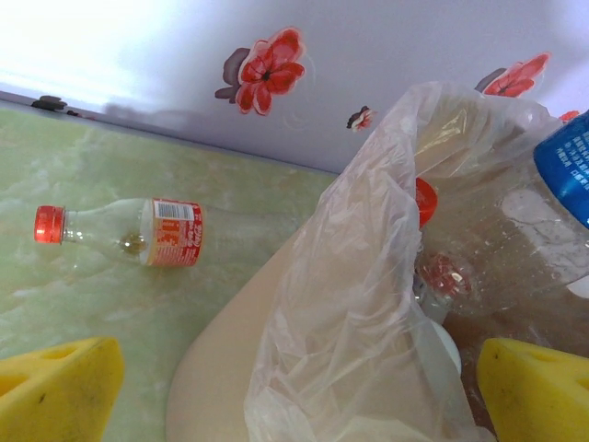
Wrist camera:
<question>How far past the fingertips, in the pointing direction, is the blue-labelled bottle seen at (569,161)?
1) 21 cm 2) 5 cm 3) 8 cm 4) 13 cm</question>
<answer>3</answer>
<question>Quick one: lateral offset from the jaws to the blue-labelled bottle seen at (569,161)?
1) right 11 cm 2) left 11 cm</question>
<answer>1</answer>
